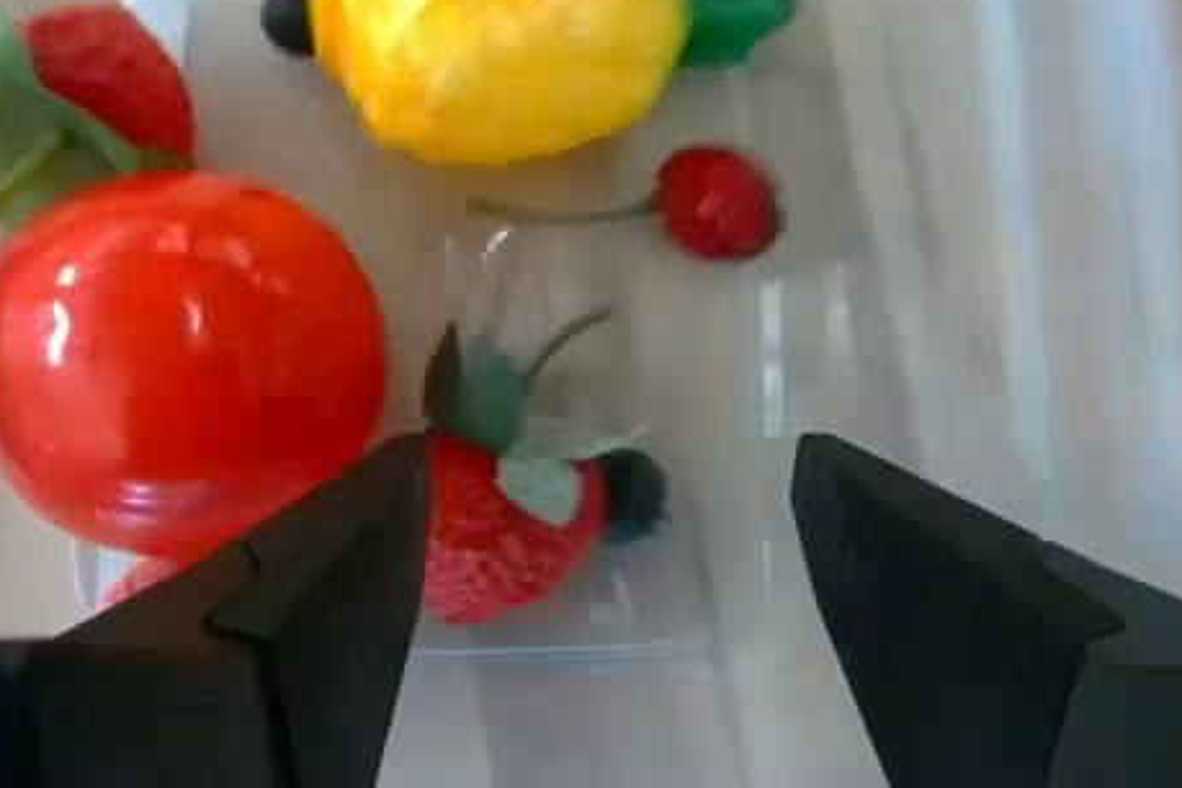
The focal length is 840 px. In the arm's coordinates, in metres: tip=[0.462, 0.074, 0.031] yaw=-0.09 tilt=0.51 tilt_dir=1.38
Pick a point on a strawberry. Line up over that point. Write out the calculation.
Strawberry: at (498, 516)
Spot straight below the gripper: (607, 474)
Error right in the picture ≈ -0.017 m
Error up in the picture ≈ -0.007 m
Picture right, in the arm's axes = (cos(yaw), sin(yaw)) = (cos(-0.09), sin(-0.09)) = (0.996, -0.090)
Picture up, in the arm's axes = (-sin(yaw), cos(yaw)) = (0.090, 0.996)
Move = error right × picture right + error up × picture up = -0.017 × (0.996, -0.090) + (-0.007) × (0.090, 0.996) = (-0.018, -0.005) m
Target = tip + move = (0.462, 0.074) + (-0.018, -0.005) = (0.444, 0.069) m
Length of the move = √((-0.018)² + (-0.005)²) = 0.019 m
Lined up before moving (within 0.02 m)? 0.019 < 0.02, so yes
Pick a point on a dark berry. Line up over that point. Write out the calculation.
Dark berry: at (627, 493)
Spot straight below the gripper: (607, 474)
Error right in the picture ≈ 0.004 m
Error up in the picture ≈ -0.004 m
Picture right, in the arm's axes = (cos(yaw), sin(yaw)) = (cos(-0.09), sin(-0.09)) = (0.996, -0.090)
Picture up, in the arm's axes = (-sin(yaw), cos(yaw)) = (0.090, 0.996)
Move = error right × picture right + error up × picture up = 0.004 × (0.996, -0.090) + (-0.004) × (0.090, 0.996) = (0.004, -0.004) m
Target = tip + move = (0.462, 0.074) + (0.004, -0.004) = (0.466, 0.070) m
Length of the move = √(0.004² + (-0.004)²) = 0.006 m
Lined up before moving (within 0.02 m)? 0.006 < 0.02, so yes
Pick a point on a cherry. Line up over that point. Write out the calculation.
Cherry: at (717, 202)
Spot straight below the gripper: (607, 474)
Error right in the picture ≈ 0.021 m
Error up in the picture ≈ 0.047 m
Picture right, in the arm's axes = (cos(yaw), sin(yaw)) = (cos(-0.09), sin(-0.09)) = (0.996, -0.090)
Picture up, in the arm's axes = (-sin(yaw), cos(yaw)) = (0.090, 0.996)
Move = error right × picture right + error up × picture up = 0.021 × (0.996, -0.090) + 0.047 × (0.090, 0.996) = (0.025, 0.045) m
Target = tip + move = (0.462, 0.074) + (0.025, 0.045) = (0.487, 0.119) m
Length of the move = √(0.025² + 0.045²) = 0.051 m
Lined up before moving (within 0.02 m)? 0.051 ≥ 0.02, so no
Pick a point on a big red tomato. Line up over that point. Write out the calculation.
Big red tomato: at (166, 351)
Spot straight below the gripper: (607, 474)
Error right in the picture ≈ -0.058 m
Error up in the picture ≈ 0.016 m
Picture right, in the arm's axes = (cos(yaw), sin(yaw)) = (cos(-0.09), sin(-0.09)) = (0.996, -0.090)
Picture up, in the arm's axes = (-sin(yaw), cos(yaw)) = (0.090, 0.996)
Move = error right × picture right + error up × picture up = -0.058 × (0.996, -0.090) + 0.016 × (0.090, 0.996) = (-0.056, 0.021) m
Target = tip + move = (0.462, 0.074) + (-0.056, 0.021) = (0.406, 0.095) m
Length of the move = √((-0.056)² + 0.021²) = 0.060 m
Lined up before moving (within 0.02 m)? 0.060 ≥ 0.02, so no
